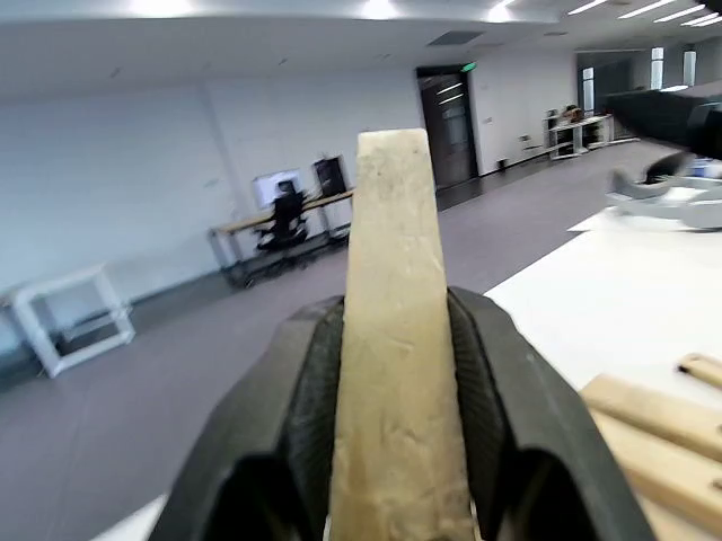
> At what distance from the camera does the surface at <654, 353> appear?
371 mm
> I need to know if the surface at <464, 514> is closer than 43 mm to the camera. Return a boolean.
False
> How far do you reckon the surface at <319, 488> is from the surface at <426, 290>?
50 mm
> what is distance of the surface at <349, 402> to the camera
74 mm
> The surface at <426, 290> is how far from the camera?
87 mm
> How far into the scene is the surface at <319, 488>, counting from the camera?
63 mm
